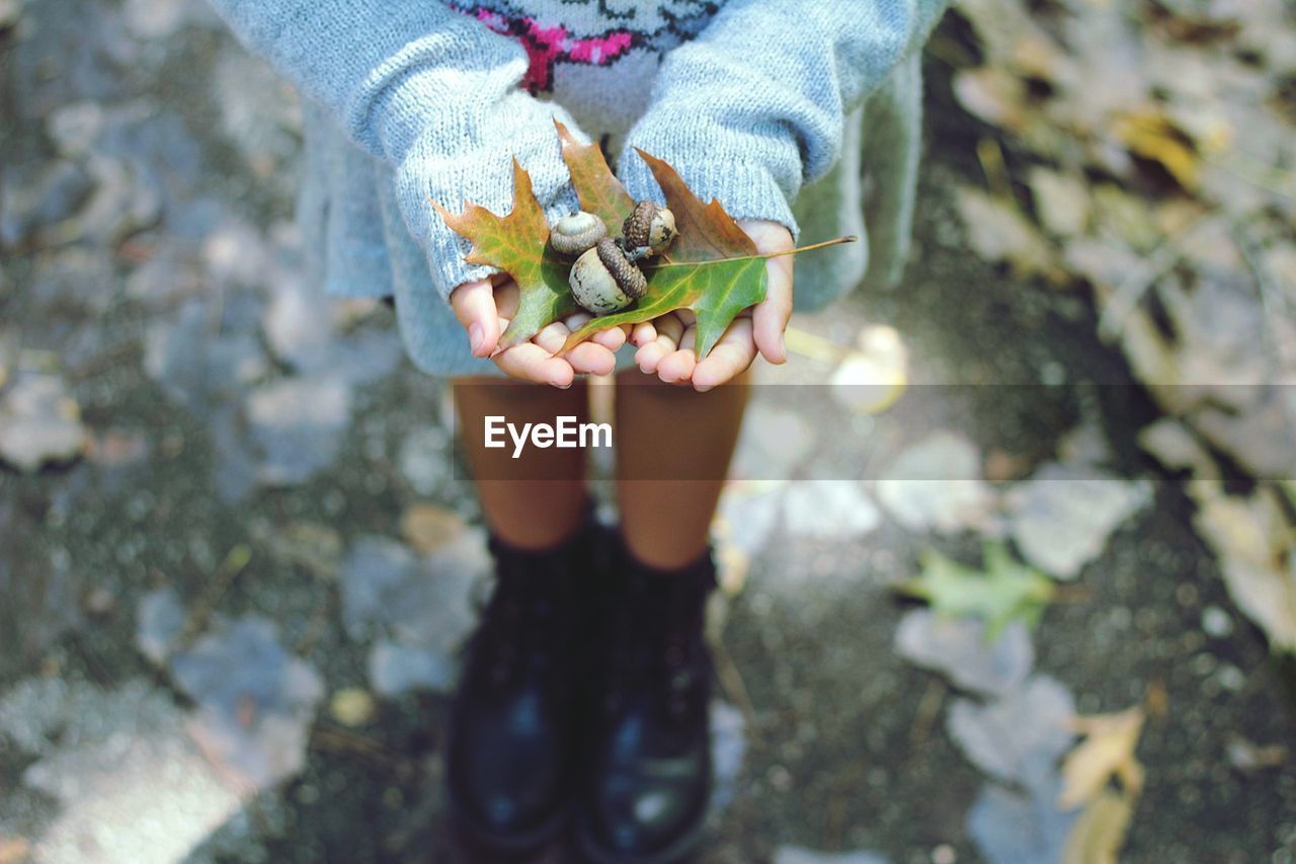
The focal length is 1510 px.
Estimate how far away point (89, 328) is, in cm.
97.6
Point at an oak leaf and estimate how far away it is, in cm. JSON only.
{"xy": [674, 278], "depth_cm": 59.1}
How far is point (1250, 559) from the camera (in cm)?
89.7
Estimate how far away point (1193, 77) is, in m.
1.10
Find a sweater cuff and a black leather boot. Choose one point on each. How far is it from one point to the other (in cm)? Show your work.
Sweater cuff: pixel (481, 178), depth ≈ 57.6 cm
Black leather boot: pixel (523, 699), depth ≈ 82.2 cm
Difference across the image ≈ 24.2 cm
Depth difference = 82.2 - 57.6 = 24.6 cm
Total distance = sqrt(difference across the image^2 + depth difference^2) = sqrt(24.2^2 + 24.6^2) = 34.5 cm
